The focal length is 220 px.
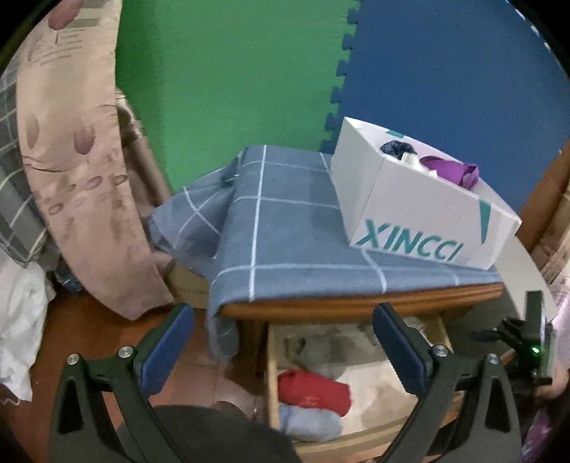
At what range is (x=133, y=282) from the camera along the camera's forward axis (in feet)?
1.603

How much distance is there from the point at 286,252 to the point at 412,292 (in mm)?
147

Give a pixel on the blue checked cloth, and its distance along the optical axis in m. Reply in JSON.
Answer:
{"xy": [285, 242], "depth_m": 0.236}

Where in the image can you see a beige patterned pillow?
(71, 160)

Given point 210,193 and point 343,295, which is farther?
point 210,193

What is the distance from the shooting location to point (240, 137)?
0.514 metres

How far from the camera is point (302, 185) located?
344 millimetres

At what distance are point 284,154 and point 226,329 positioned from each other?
35.4 centimetres

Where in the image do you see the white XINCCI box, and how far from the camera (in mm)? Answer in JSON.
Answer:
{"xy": [420, 214], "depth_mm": 206}

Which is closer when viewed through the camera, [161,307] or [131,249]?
[131,249]

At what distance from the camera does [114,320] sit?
560mm

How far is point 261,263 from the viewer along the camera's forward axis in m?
0.207

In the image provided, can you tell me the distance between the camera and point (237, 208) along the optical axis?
0.277m

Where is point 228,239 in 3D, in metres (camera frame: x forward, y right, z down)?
(0.235, -0.061, -0.002)

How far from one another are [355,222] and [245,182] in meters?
0.179

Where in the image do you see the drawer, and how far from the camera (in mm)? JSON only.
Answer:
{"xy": [273, 385], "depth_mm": 258}

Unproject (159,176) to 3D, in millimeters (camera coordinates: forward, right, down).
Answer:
(524, -350, -183)

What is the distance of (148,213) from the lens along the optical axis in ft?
1.695

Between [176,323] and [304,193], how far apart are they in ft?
0.897

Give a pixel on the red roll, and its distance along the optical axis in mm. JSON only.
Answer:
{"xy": [314, 392], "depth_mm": 272}

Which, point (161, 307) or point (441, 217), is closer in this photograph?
point (441, 217)

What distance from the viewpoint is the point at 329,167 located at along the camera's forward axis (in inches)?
16.46
